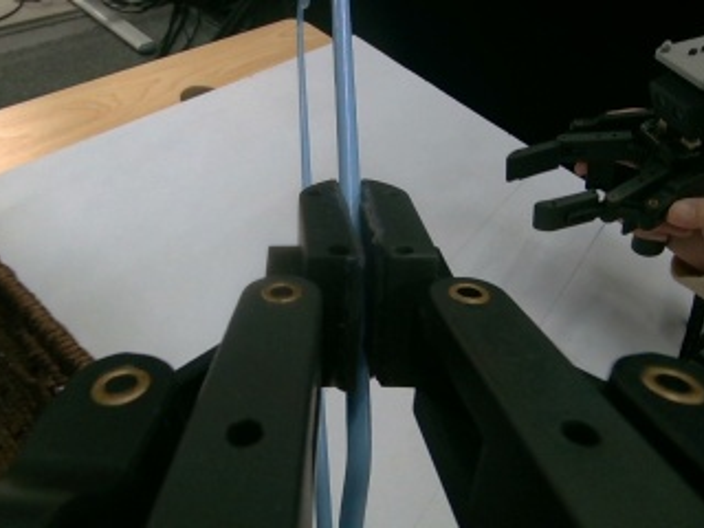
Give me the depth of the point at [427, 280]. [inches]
3.5 in.

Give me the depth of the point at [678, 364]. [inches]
2.7 in.

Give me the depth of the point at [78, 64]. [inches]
58.2 in.

